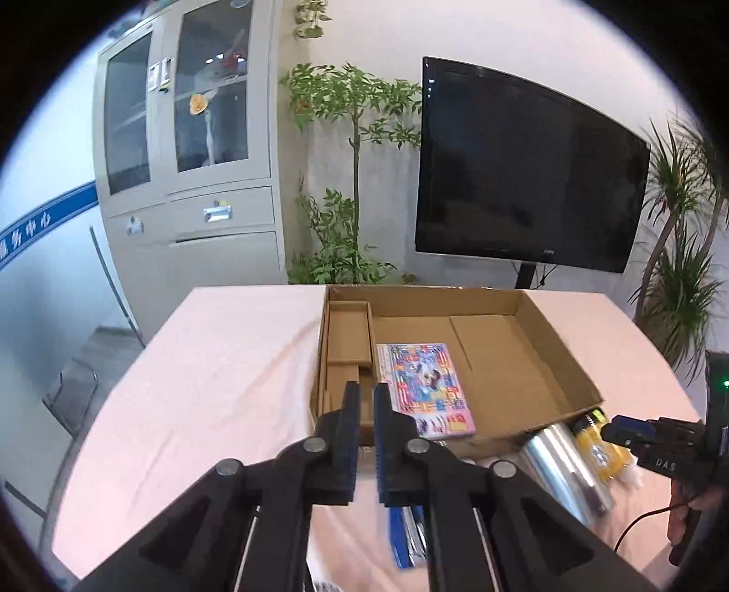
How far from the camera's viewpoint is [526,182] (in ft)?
2.61

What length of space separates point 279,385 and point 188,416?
180 millimetres

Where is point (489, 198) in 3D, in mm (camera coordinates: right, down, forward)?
(424, -376, 845)

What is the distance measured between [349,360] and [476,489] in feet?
1.33

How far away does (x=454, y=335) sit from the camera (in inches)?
22.24

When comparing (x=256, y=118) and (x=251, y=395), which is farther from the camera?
(x=256, y=118)

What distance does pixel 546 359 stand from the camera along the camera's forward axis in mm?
487

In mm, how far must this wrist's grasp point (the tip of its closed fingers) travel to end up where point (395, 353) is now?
369

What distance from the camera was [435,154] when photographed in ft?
2.59

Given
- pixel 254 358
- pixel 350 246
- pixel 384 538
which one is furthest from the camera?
pixel 350 246

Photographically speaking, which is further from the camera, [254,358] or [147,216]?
[147,216]

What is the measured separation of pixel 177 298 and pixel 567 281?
1.78 meters

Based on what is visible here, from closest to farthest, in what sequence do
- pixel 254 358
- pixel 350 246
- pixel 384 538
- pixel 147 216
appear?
pixel 384 538 → pixel 254 358 → pixel 147 216 → pixel 350 246

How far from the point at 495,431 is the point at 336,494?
16.09 inches

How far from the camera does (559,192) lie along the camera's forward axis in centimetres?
78.8

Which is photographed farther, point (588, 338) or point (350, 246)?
point (350, 246)

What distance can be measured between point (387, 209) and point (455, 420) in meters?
0.97

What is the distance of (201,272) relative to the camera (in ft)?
2.78

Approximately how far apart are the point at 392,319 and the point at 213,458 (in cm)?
44.4

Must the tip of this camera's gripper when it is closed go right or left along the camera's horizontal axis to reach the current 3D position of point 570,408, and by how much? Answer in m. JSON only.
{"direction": "right", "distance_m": 0.376}

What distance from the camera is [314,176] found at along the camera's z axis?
1.06 meters

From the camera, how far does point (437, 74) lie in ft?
2.11

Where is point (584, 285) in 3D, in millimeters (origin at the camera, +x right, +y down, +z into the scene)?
(1192, -122, 1178)

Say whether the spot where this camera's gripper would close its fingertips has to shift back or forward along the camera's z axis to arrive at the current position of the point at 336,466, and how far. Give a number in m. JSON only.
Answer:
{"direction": "back", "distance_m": 0.056}

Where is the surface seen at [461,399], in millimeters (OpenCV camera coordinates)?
(149, 143, 404)

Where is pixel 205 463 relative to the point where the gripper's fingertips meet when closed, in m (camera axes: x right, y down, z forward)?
(-0.242, 0.201, 0.194)

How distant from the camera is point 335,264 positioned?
1124 millimetres
